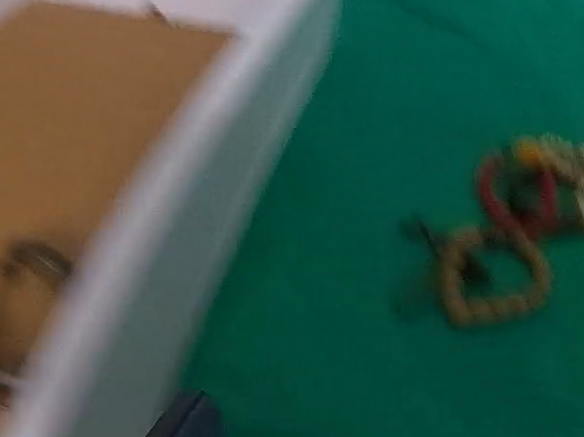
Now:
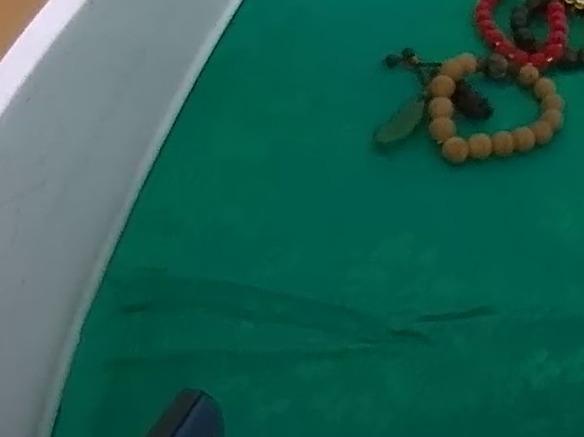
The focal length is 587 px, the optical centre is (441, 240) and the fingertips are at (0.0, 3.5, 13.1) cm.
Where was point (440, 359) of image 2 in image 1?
out of view
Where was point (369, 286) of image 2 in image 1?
[392, 433]
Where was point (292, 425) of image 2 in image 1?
out of view
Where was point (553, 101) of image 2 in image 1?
[543, 270]
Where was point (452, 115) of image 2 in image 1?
[458, 285]
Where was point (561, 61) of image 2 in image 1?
[551, 231]
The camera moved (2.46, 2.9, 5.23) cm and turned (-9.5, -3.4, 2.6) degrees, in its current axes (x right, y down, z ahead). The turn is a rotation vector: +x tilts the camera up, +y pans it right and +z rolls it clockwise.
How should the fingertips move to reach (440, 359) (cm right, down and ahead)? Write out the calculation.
In image 1: out of view, so can't triangulate
Depth ≈ 22.0 cm
Right of the camera = (x - centre x) * depth / focal length = (440 - 441) * 22.0 / 587 = 0.0 cm
Down from the camera = (y - centre y) * depth / focal length = (359 - 240) * 22.0 / 587 = 4.5 cm
From the fingertips = (right, down, depth) - fingertips = (0.0, 4.5, 22.0) - (0.0, 3.5, 13.1) = (0.0, 1.0, 8.9) cm
If I closed now, would that point be between the fingertips? no
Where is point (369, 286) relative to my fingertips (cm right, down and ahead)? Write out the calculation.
In image 1: (392, 433)
Lens distortion: small
Without the rotation = (392, 433) rotated by (9.5, 3.4, -2.6) degrees = (435, 331)
Shift in x = 435 - 369 = 66 px
Pixels from centre = 435 - 441 = -6 px
Depth = (focal length * move right - pixels from centre * move ahead) / shift = (587 * 2.46 - (-6) * 5.23) / 66 = (1444.02 - (-31.38)) / 66 = 1475.4 / 66 = 22.4 cm
Right of the camera = (x - centre x) * depth / focal length = (369 - 441) * 22.4 / 587 = -2.7 cm
Down from the camera = (y - centre y) * depth / focal length = (286 - 240) * 22.4 / 587 = 1.8 cm
From the fingertips = (right, down, depth) - fingertips = (-2.7, 1.8, 22.4) - (0.0, 3.5, 13.1) = (-2.7, -1.7, 9.3) cm
If I closed now, would that point be between the fingertips? no
